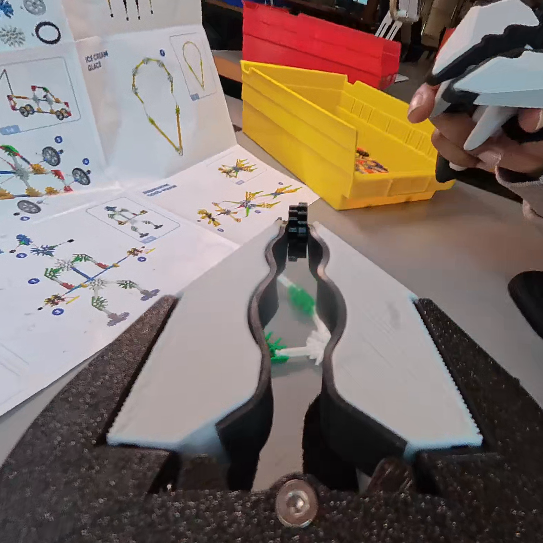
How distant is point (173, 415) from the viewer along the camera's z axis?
7.0cm

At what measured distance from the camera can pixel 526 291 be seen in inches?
14.00

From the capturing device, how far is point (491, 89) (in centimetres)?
16.0

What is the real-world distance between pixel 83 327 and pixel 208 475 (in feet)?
0.739

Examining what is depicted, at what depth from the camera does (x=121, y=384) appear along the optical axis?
7.7 centimetres

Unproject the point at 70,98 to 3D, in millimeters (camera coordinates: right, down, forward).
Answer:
(-175, -154, 348)

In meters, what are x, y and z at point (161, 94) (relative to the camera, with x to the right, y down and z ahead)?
(-0.117, -0.197, 0.423)

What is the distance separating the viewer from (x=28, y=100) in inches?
12.81

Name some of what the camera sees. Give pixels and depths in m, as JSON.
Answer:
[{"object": "folded instruction sheet", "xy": [2, 157], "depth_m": 0.332}, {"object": "small black toothed connector", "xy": [297, 223], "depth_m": 0.141}, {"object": "grey counter", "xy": [461, 254], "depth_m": 0.428}]

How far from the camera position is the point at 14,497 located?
6.0 cm

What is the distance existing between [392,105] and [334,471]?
557 mm

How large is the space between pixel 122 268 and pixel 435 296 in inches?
11.06

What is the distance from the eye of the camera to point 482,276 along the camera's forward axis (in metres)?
0.395

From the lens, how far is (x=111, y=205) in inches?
14.82
